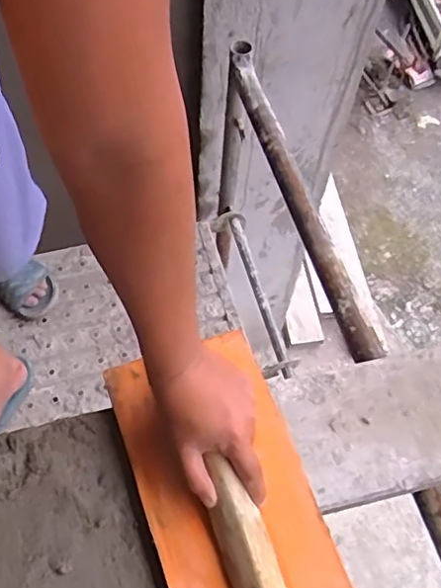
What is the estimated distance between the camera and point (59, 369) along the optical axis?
116.9 centimetres

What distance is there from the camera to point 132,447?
1.961ft

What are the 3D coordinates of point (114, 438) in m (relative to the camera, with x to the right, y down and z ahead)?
(-0.114, 0.154, 0.621)

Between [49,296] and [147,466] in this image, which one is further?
[49,296]

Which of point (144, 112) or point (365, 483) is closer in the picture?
point (144, 112)

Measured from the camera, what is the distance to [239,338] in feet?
2.216

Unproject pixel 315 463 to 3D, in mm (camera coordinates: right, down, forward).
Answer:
(105, 188, 650)

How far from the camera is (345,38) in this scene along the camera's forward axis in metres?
1.259

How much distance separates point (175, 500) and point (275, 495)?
9.8 centimetres

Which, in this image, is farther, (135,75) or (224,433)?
(224,433)

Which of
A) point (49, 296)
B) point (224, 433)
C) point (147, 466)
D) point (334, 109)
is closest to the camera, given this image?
point (224, 433)

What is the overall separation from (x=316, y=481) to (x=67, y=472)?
266 mm

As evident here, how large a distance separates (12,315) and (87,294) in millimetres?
164

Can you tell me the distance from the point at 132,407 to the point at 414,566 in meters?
1.782

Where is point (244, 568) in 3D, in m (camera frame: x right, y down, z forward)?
(0.021, 0.246, 0.527)

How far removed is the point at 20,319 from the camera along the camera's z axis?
121.9 cm

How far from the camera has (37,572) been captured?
1.819 feet

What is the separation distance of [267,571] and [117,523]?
0.157 m

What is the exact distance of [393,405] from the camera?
0.682 meters

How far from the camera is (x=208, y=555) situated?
55.2 centimetres

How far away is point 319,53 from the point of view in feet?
4.146

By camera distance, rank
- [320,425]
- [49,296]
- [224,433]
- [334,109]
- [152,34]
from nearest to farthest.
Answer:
[152,34] → [224,433] → [320,425] → [49,296] → [334,109]

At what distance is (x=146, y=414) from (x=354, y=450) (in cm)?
23.6
